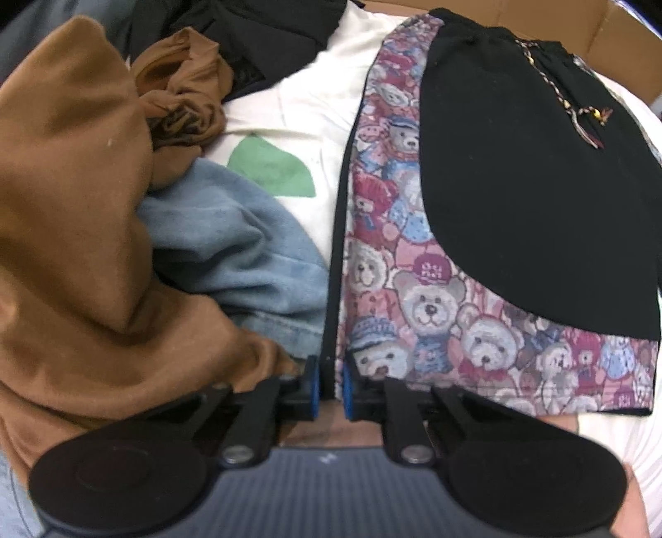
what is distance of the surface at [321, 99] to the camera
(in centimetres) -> 24.7 centimetres
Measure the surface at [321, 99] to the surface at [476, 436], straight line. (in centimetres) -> 28.2 centimetres
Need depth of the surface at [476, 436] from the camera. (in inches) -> 2.3 inches
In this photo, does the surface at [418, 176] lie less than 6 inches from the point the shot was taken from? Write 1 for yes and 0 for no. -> 0
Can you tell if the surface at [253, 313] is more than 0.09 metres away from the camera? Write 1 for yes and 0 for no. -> 1
